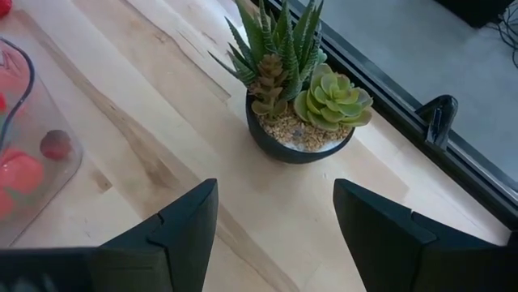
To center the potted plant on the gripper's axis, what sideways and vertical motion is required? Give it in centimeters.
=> right 2.9 cm and up 1.1 cm
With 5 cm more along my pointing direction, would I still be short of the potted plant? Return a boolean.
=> true
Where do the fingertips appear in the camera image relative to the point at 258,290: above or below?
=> above
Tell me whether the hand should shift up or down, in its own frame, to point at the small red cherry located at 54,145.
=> down
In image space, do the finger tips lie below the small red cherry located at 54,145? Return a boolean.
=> true
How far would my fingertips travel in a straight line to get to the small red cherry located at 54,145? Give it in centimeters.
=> 22.7 cm
